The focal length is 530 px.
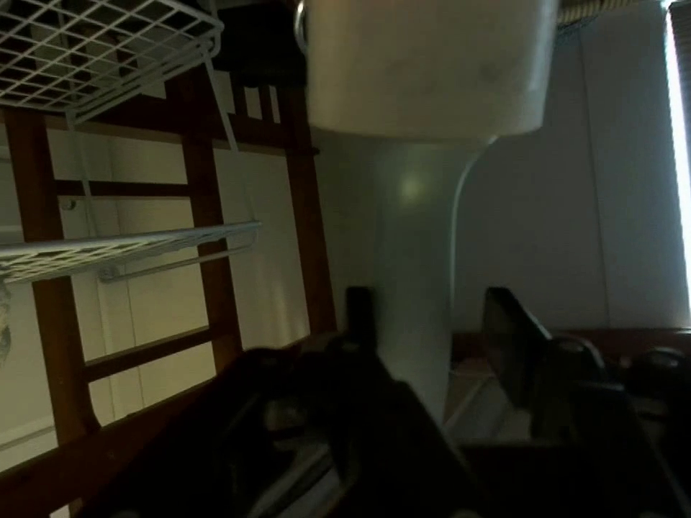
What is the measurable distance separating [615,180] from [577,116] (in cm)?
16.9

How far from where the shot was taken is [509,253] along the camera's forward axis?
1.305m

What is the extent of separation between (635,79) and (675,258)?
1.294 feet

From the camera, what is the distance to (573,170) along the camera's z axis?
4.036ft

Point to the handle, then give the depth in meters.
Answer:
(417,237), 0.135 meters

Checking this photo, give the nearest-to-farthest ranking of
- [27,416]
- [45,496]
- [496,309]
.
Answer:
[496,309]
[45,496]
[27,416]

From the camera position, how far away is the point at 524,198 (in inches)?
50.57

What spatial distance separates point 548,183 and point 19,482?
117.1 centimetres

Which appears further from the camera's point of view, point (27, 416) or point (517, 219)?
point (517, 219)

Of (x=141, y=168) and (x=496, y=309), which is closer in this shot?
(x=496, y=309)

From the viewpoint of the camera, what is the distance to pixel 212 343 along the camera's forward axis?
1.166 meters

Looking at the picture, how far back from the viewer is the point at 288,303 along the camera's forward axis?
1554 mm

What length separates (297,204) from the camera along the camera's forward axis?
58.35 inches

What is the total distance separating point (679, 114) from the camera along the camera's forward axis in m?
1.115

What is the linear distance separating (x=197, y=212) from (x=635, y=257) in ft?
3.113

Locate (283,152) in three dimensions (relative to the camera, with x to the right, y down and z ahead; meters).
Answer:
(-0.167, -0.286, 1.409)

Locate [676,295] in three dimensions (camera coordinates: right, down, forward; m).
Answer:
(0.688, 0.076, 1.121)

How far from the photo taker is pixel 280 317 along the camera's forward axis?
1.531 meters
